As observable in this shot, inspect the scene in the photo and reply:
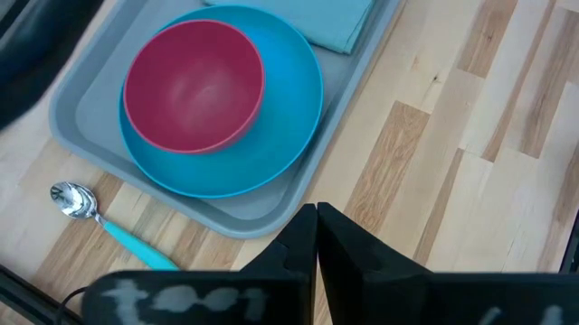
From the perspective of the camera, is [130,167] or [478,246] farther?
[130,167]

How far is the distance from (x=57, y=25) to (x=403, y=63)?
50.5cm

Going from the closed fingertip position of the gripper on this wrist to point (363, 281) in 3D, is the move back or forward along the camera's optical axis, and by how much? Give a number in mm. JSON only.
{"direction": "back", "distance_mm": 51}

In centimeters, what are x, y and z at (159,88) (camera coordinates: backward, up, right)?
(-35.7, 9.5, -16.1)

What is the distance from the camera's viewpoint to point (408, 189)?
0.347m

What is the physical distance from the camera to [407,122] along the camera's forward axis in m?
0.365

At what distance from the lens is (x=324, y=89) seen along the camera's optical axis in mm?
380

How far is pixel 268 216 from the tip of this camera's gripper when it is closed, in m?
0.241

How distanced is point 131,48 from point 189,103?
0.137 m

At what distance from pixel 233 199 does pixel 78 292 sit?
0.214 metres

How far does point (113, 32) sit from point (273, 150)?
292mm

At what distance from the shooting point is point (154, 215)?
36.1 cm

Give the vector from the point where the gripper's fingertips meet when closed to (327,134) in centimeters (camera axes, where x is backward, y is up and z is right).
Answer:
(-23.9, 5.7, 3.3)

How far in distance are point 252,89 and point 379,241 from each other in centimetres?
30.0

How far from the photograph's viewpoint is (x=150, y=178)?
14.48 inches

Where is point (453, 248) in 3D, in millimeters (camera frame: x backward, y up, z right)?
(-329, -94, 183)

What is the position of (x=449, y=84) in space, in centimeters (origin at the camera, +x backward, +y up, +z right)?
(-37.2, 10.4, 20.2)

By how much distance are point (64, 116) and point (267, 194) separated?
0.971ft

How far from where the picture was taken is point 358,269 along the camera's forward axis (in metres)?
0.061

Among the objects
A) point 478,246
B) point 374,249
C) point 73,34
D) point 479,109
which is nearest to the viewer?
point 374,249

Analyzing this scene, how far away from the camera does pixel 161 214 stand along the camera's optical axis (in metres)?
0.361

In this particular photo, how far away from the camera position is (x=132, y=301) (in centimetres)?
3.6

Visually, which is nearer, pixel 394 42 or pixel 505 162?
pixel 505 162

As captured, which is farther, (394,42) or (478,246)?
(394,42)

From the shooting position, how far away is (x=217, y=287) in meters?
0.035

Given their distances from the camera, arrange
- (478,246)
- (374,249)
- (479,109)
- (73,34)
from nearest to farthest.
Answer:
(374,249)
(478,246)
(479,109)
(73,34)

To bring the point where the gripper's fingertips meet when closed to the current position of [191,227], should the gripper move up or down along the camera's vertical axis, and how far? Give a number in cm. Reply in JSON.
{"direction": "down", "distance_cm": 5.6}
